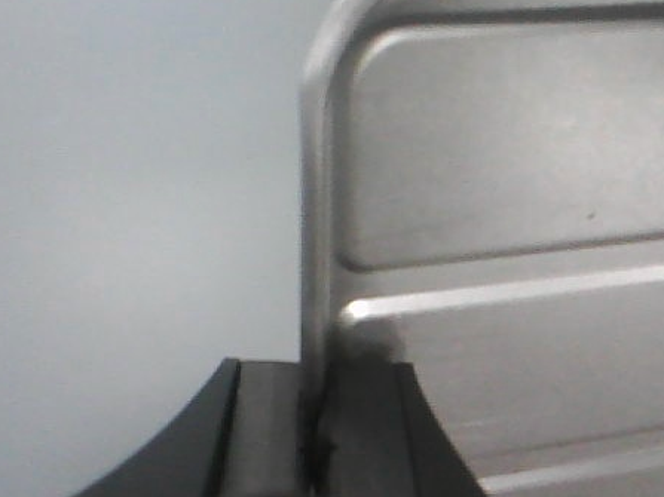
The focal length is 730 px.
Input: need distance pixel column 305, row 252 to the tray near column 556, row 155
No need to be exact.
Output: 5 cm.
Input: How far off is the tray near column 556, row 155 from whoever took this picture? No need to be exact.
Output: 13 cm.
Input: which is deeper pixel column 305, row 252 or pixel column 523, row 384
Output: Pixel column 523, row 384.
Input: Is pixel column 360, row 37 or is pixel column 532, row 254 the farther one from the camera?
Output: Pixel column 532, row 254.
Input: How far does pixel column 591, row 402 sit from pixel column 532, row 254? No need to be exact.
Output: 3 cm.
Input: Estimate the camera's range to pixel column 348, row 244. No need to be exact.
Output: 12 cm.
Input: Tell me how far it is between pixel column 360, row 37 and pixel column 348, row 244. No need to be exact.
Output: 3 cm.
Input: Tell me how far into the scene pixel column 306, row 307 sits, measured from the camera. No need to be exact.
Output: 11 cm.
